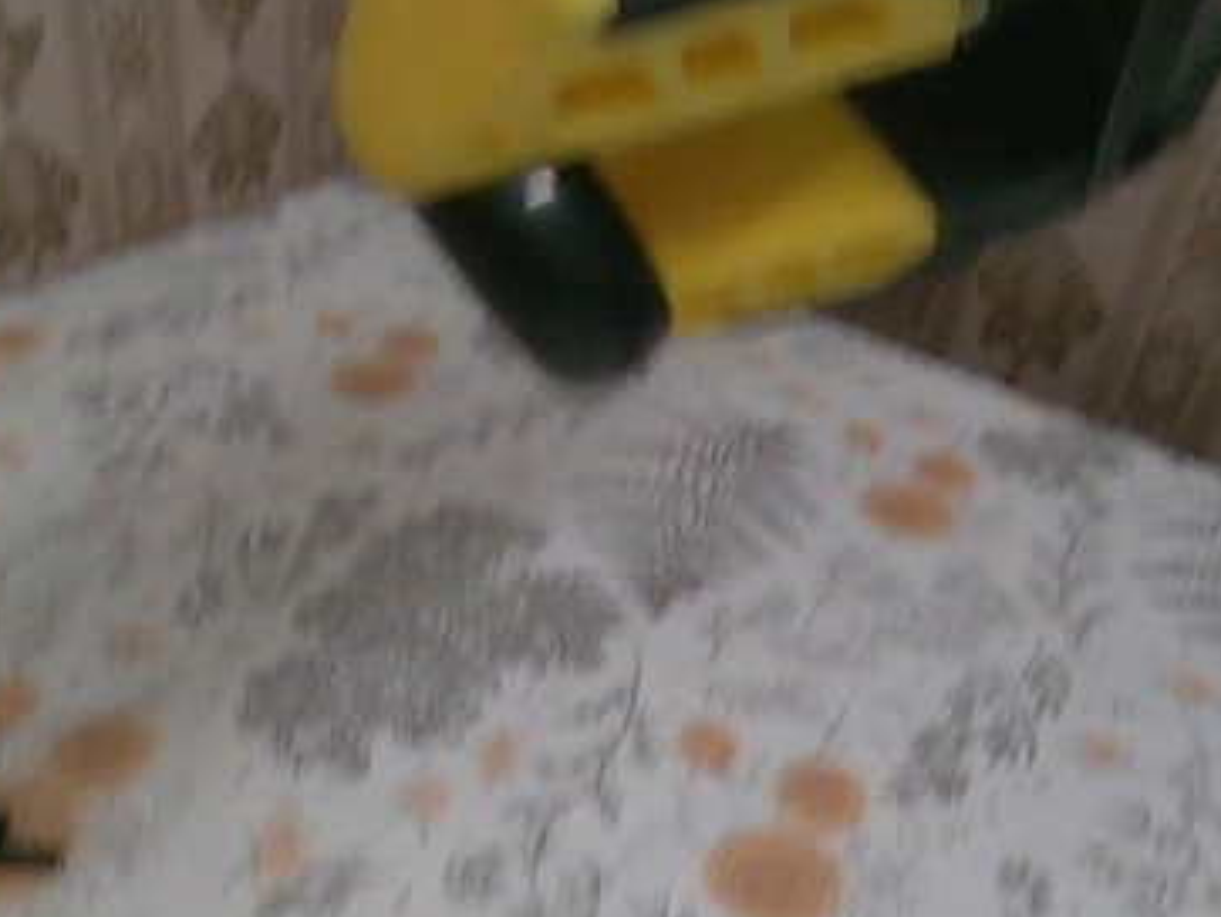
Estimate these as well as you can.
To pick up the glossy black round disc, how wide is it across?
0.019m
